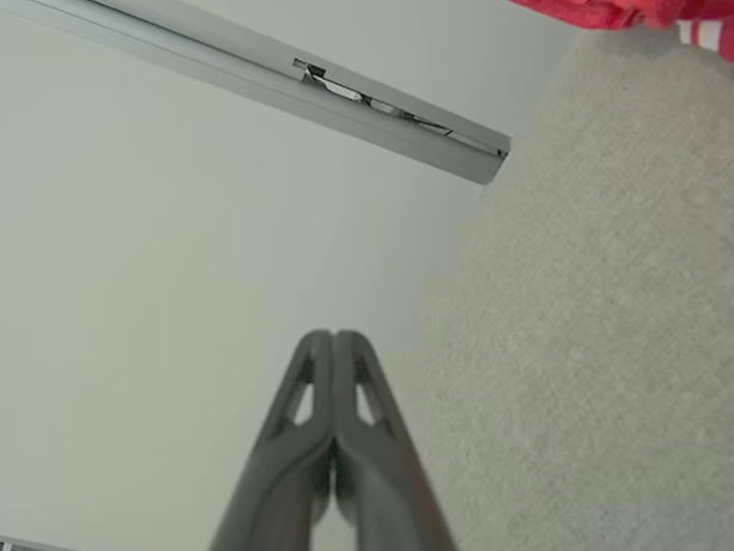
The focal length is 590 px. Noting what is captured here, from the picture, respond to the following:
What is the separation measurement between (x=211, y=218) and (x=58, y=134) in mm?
196

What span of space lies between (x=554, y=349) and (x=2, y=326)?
0.819 meters

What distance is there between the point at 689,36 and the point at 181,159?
0.583 meters

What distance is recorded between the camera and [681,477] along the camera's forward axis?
17.6 cm

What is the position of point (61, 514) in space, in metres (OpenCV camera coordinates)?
(-0.578, 0.451, 1.051)

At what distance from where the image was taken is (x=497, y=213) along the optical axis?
0.379m

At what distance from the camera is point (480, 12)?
0.624 meters

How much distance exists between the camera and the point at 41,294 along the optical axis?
783 millimetres

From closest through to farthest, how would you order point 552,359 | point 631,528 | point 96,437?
point 631,528
point 552,359
point 96,437

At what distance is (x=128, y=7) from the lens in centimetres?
60.4

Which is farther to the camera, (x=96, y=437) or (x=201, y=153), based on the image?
(x=96, y=437)

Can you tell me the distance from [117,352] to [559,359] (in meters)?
0.750

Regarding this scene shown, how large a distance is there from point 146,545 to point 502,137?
1016 millimetres

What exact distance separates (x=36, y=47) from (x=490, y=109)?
49.6cm

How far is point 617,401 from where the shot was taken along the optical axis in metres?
0.211

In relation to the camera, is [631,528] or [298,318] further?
[298,318]

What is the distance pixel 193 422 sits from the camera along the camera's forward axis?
93.0 centimetres

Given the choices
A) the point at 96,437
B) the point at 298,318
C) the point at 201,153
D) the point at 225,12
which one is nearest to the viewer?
the point at 225,12

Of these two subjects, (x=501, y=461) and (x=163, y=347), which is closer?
(x=501, y=461)

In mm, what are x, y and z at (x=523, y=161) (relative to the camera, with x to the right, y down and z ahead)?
(98, -71, 376)

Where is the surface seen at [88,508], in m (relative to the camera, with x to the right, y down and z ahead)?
(-0.524, 0.436, 1.047)

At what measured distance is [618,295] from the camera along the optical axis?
23.0 centimetres

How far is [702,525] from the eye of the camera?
6.47 inches
